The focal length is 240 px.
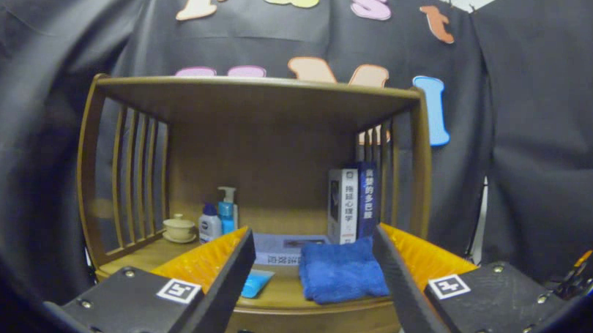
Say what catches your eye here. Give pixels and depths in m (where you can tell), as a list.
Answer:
- wooden cabinet (318,324)
- lidded cup (180,227): 0.567 m
- flat booklet (285,248): 0.573 m
- folded blue towel (342,269): 0.386 m
- small white bottle (210,225): 0.591 m
- countertop (282,295)

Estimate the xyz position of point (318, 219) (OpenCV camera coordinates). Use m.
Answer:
(0.068, 0.194, 0.748)

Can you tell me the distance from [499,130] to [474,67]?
17.49 inches

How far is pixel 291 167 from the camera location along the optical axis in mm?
750

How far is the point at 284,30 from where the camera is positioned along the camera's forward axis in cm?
89.2

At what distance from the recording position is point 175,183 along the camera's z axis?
71.9 centimetres

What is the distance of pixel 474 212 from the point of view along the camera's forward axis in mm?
976

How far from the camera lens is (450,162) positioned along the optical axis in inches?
36.44

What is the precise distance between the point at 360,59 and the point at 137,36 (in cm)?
99.9

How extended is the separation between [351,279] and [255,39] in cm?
102.1

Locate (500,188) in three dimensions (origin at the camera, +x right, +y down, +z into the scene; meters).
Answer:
(0.976, 0.163, 0.851)

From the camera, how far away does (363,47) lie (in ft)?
3.003

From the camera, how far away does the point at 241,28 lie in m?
0.866

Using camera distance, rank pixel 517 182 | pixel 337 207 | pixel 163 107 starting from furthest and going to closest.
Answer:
pixel 517 182
pixel 337 207
pixel 163 107

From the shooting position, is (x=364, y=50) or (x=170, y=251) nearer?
(x=170, y=251)

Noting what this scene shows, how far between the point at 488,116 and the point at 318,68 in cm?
94.7

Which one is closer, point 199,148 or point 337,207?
point 337,207

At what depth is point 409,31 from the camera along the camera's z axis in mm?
955
